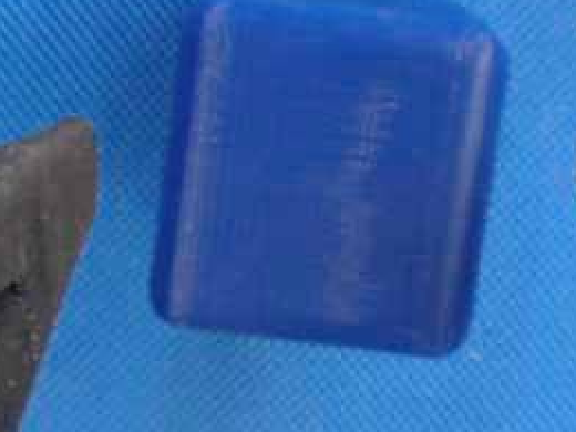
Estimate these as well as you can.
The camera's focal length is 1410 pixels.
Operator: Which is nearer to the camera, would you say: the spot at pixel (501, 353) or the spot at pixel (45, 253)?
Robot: spot at pixel (45, 253)
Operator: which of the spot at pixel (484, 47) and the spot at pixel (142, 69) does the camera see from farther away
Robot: spot at pixel (142, 69)
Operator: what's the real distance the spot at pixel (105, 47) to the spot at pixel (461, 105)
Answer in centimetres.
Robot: 6.2
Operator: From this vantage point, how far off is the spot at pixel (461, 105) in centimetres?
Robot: 17.2
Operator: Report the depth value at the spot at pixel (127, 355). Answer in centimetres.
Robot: 22.0
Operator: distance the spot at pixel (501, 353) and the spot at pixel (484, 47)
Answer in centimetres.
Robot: 6.5
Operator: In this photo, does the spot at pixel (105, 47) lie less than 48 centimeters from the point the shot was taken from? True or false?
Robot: true
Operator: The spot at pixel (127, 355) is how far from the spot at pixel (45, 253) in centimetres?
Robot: 7.0
